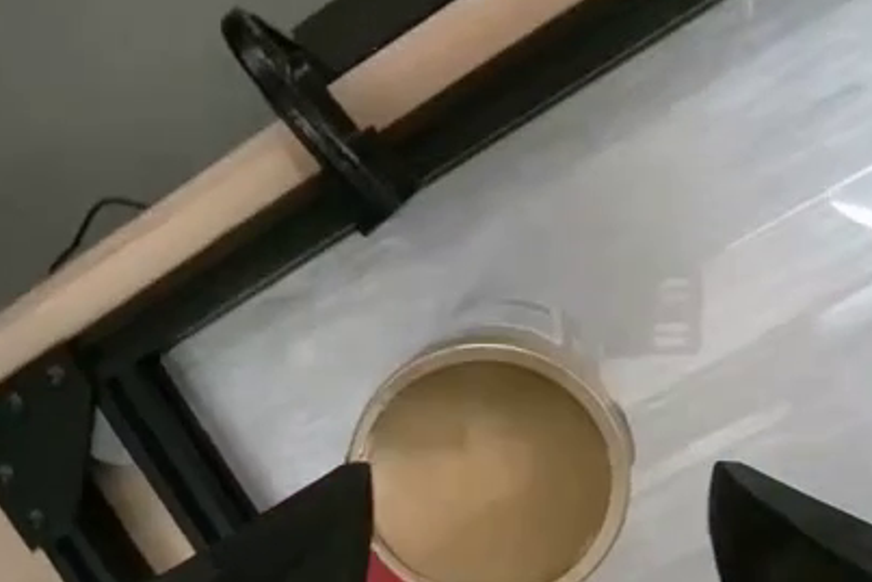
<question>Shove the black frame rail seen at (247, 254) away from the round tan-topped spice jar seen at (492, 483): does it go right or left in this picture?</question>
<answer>left</answer>
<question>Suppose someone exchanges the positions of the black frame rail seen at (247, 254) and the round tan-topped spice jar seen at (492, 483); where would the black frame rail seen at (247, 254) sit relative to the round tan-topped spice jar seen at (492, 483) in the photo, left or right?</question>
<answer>right</answer>
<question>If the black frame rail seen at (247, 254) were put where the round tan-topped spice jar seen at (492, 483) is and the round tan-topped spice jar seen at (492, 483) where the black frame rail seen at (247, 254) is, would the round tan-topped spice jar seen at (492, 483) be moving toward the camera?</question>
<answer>no</answer>
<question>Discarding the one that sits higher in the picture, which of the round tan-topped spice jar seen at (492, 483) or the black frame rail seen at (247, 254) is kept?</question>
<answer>the round tan-topped spice jar</answer>
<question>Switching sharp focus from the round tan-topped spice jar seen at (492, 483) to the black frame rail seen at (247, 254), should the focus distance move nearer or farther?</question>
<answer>farther</answer>
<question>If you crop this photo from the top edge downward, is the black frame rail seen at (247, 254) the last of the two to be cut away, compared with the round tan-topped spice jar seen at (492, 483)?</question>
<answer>no</answer>
